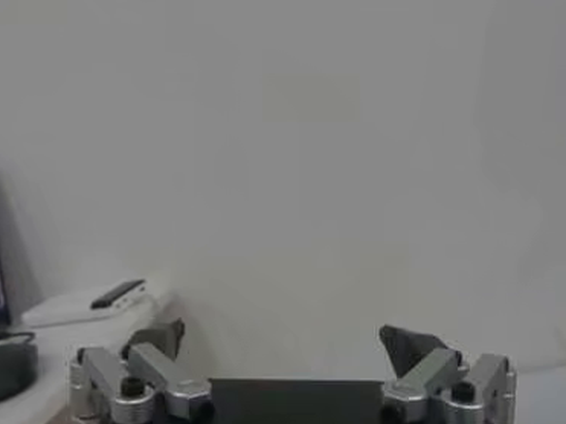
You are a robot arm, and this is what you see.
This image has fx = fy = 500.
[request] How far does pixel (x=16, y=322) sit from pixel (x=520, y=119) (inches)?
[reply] 29.1
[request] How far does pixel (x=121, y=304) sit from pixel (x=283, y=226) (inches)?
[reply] 9.1
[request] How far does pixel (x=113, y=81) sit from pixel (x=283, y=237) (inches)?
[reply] 12.4
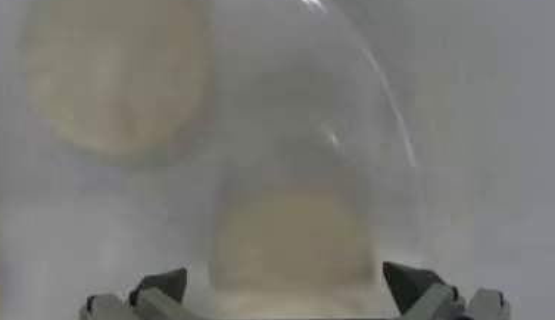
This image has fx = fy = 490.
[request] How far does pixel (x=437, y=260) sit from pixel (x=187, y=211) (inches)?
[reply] 5.7
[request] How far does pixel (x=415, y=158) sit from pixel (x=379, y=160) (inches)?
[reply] 1.1
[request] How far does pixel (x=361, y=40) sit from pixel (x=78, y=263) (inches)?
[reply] 6.7
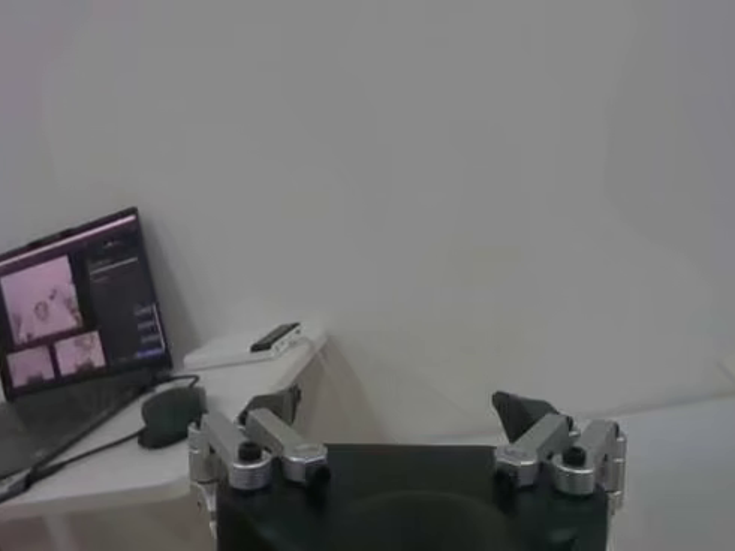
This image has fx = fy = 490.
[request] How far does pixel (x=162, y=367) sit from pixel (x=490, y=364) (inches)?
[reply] 19.4
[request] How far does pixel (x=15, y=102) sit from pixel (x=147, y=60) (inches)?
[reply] 10.2
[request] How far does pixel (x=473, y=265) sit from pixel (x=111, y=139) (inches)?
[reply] 22.8
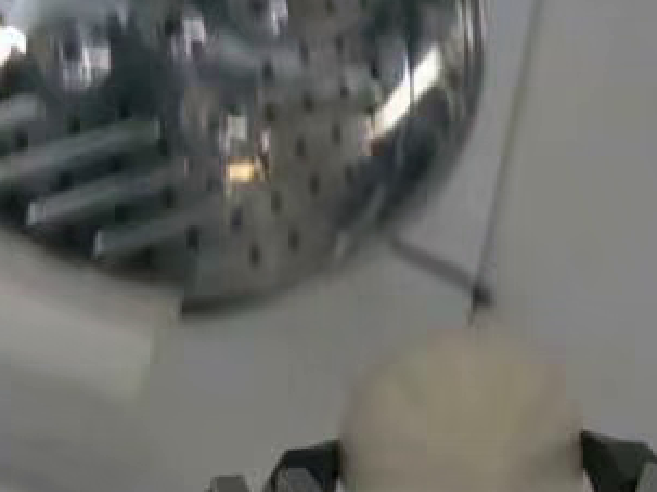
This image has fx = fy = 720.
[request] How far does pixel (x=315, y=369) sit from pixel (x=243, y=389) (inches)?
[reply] 2.2
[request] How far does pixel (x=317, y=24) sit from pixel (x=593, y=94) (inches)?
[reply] 12.0
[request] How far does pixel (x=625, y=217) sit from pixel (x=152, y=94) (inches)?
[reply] 16.6
